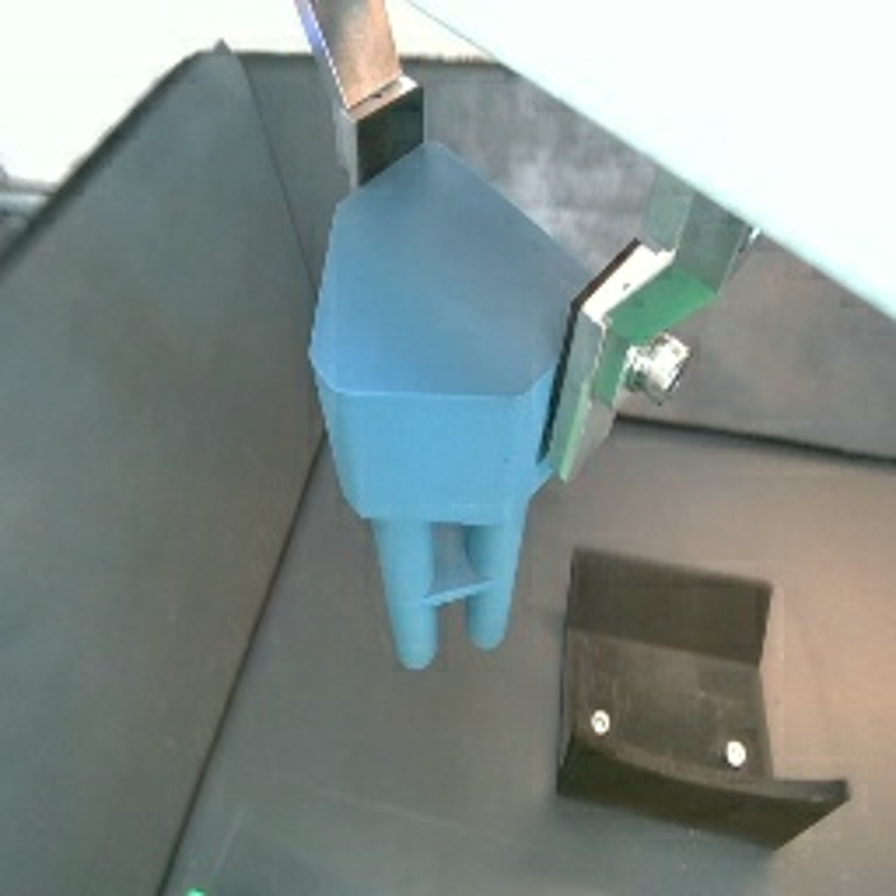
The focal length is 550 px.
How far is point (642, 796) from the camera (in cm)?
29.0
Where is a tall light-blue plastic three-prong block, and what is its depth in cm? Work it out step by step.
Position in the image: (439, 327)
Edges: (319, 385), (545, 430)
Apparent size = √((545 − 319)² + (430 − 385)²) = 230 px
True size ≈ 6.1 cm
Distance from the camera = focal length × true size ÷ apparent size = 550 × 6.1 ÷ 230 = 14.6 cm
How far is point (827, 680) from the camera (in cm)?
33.7
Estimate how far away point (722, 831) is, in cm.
29.6
